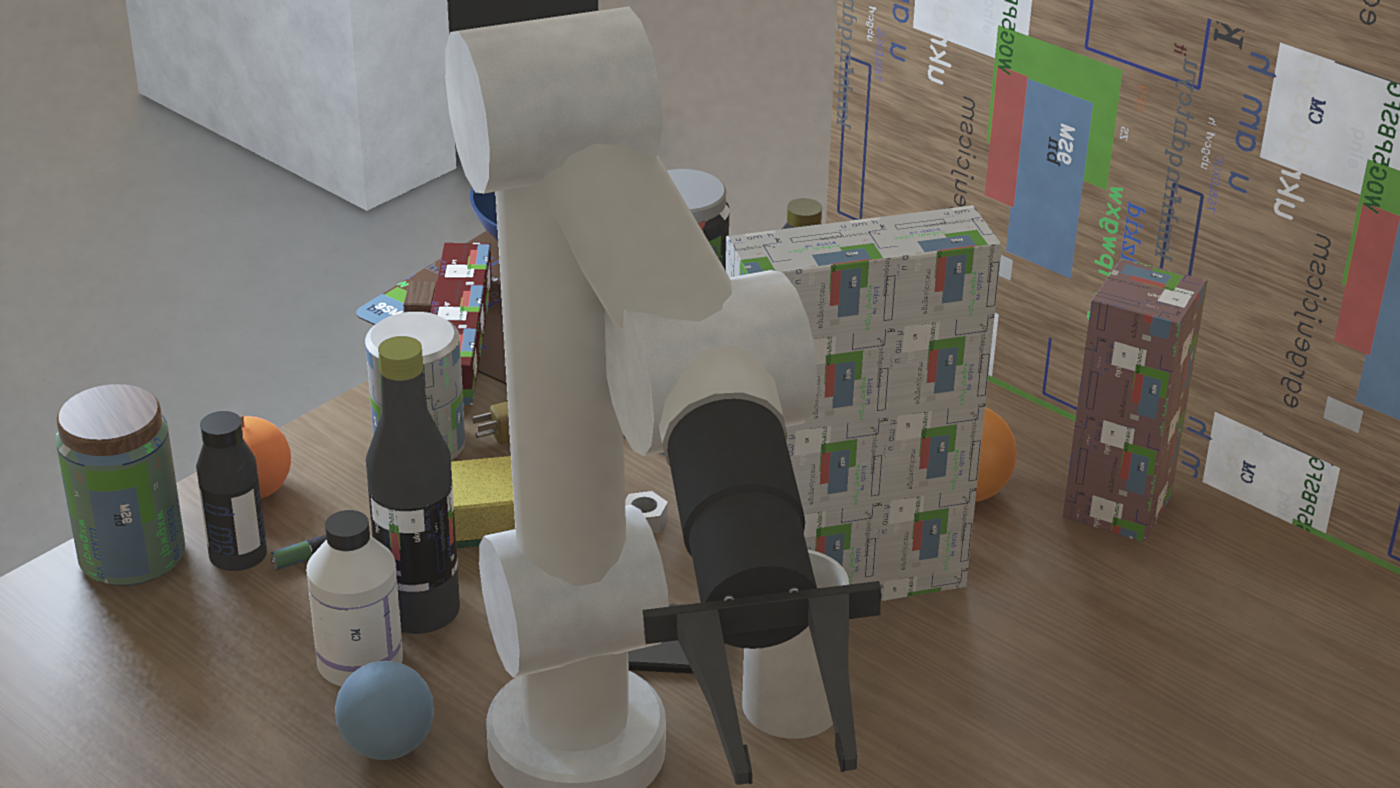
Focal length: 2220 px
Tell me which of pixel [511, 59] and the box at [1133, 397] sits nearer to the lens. Between pixel [511, 59] and the box at [1133, 397], the lens is nearest to pixel [511, 59].
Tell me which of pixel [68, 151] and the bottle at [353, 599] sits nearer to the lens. Between pixel [68, 151] and the bottle at [353, 599], the lens is nearest to the bottle at [353, 599].
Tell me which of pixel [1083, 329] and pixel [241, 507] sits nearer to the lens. Between pixel [1083, 329] and pixel [241, 507], the lens is nearest to pixel [241, 507].
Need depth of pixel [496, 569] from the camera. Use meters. The depth of pixel [496, 569] is 1.41 metres.
